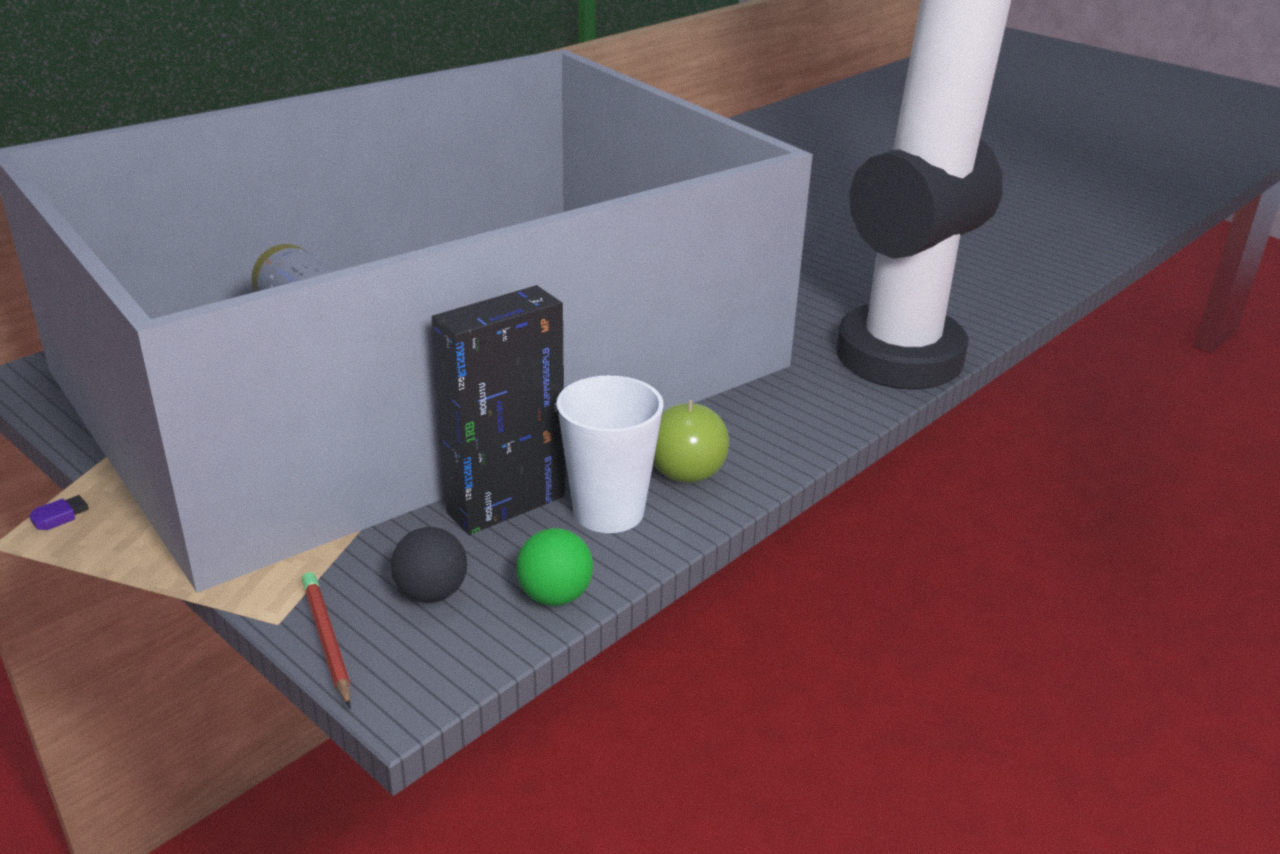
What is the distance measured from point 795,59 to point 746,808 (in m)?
1.29

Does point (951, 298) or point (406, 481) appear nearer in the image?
point (406, 481)

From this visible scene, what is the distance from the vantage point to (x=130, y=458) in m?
0.95

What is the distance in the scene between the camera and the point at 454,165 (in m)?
1.32

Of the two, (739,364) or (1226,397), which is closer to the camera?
(739,364)

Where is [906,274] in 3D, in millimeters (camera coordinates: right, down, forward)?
(251, -144, 1138)

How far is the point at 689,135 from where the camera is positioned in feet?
3.95

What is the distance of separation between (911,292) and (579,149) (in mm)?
439

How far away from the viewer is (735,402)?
3.763ft

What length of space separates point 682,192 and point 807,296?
364 mm

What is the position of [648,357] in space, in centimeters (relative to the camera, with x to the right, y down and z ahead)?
(0.8, -6.2, 107.9)

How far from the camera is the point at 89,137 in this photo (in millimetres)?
1079

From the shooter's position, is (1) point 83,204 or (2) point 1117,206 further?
(2) point 1117,206

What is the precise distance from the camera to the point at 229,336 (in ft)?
2.69

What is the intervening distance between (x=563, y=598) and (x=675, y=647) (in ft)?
4.38

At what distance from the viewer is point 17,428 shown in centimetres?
108.0

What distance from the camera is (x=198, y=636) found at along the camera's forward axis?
1.69 meters
